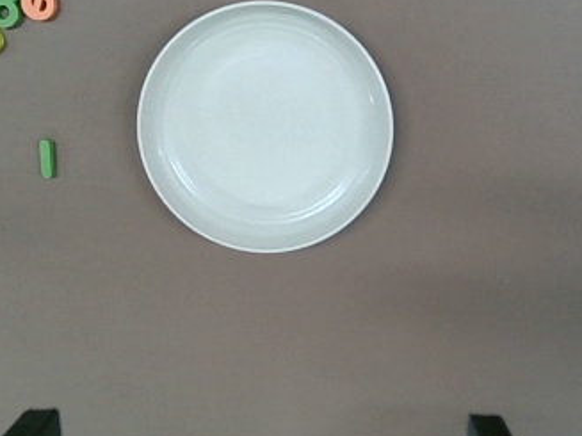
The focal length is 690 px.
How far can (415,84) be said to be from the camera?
1.778 ft

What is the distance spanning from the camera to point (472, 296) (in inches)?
23.48

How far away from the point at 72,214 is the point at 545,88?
1.326 ft

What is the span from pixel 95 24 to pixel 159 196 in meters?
0.147

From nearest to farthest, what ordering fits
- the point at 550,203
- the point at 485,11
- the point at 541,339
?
the point at 485,11 < the point at 550,203 < the point at 541,339

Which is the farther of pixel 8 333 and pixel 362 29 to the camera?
pixel 8 333

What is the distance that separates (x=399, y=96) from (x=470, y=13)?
0.085 meters

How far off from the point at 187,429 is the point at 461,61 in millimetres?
409

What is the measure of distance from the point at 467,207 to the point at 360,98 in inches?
5.15

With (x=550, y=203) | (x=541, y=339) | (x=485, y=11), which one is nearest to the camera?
(x=485, y=11)

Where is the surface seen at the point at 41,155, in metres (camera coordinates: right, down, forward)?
(-0.204, -0.052, 0.569)

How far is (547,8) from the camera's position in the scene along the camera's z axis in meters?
0.519

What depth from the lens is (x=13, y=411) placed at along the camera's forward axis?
651 mm

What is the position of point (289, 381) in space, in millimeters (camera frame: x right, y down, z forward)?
(-1, 147, 630)

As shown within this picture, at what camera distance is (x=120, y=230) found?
591 millimetres

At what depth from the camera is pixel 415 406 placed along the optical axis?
0.633 m

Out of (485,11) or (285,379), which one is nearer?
(485,11)

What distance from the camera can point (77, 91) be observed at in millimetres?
555

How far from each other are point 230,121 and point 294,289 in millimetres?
156

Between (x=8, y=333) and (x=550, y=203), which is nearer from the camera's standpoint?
(x=550, y=203)

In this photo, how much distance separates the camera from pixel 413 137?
0.555 m

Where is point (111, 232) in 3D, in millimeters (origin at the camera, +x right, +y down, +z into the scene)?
(-152, 11, 592)

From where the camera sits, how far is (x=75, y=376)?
0.637 m
